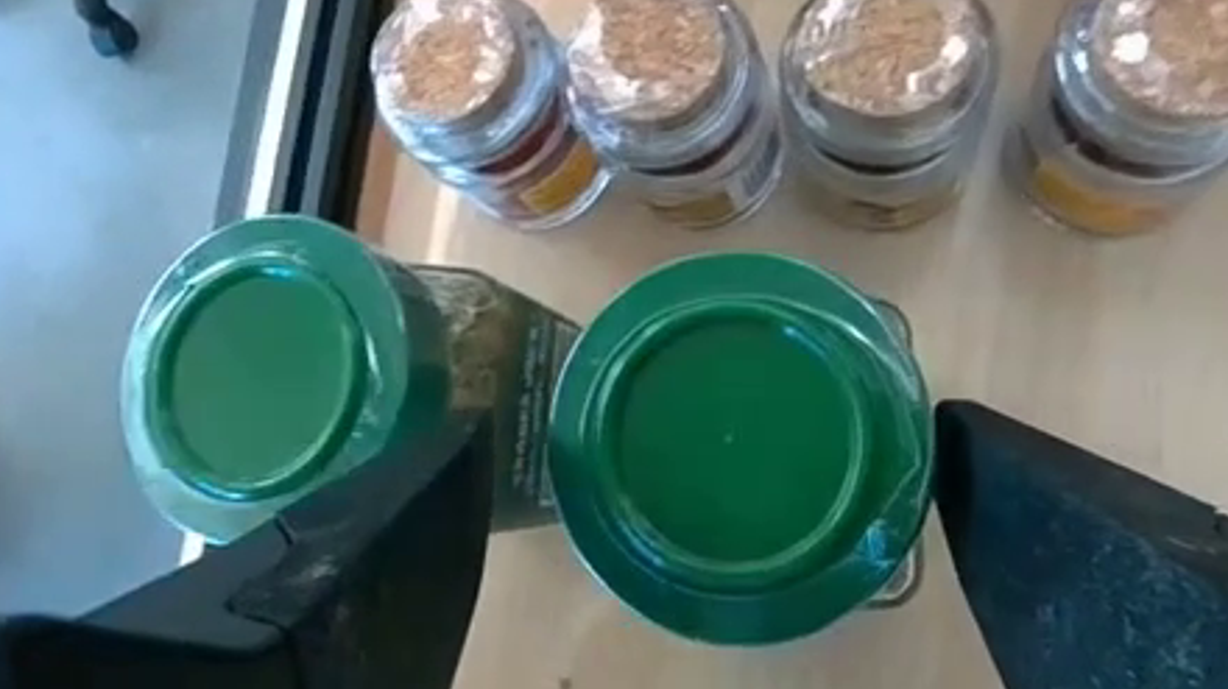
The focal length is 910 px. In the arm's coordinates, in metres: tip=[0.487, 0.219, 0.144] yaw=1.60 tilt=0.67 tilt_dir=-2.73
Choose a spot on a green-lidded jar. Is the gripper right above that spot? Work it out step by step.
Green-lidded jar: pixel (732, 444)
Spot straight below the gripper: (720, 441)
Offset right in the picture ≈ 0.003 m
Offset up in the picture ≈ -0.001 m
Picture right, in the arm's axes = (cos(yaw), sin(yaw)) = (cos(1.60), sin(1.60)) = (-0.029, 1.000)
Picture up, in the arm's axes = (-sin(yaw), cos(yaw)) = (-1.000, -0.029)
Move = offset right × picture right + offset up × picture up = 0.003 × (-0.029, 1.000) + (-0.001) × (-1.000, -0.029) = (0.001, 0.003) m
Goal = tip + move = (0.487, 0.219) + (0.001, 0.003) = (0.488, 0.222) m
Distance to move = √(0.001² + 0.003²) = 0.003 m
Lined up (within 0.02 m)? 0.003 < 0.02, so yes
